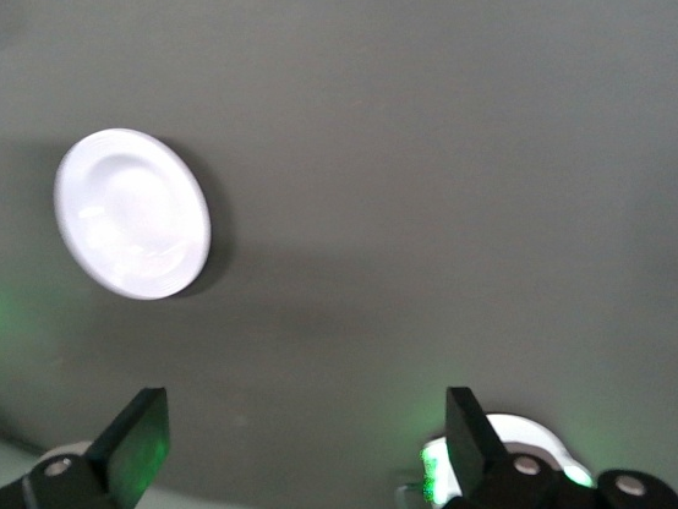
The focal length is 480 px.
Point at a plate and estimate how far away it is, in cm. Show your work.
Position in the image: (134, 222)
Opposite edges: (82, 139), (182, 289)
Apparent span = sqrt((182 - 82)^2 + (289 - 139)^2) = 180 px
Physical span ≈ 22.0 cm
Depth = focal length * physical span / apparent span = 480 * 22.0 / 180 = 58.7 cm
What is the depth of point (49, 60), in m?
0.592
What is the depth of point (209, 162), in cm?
57.0
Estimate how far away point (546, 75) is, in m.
0.440
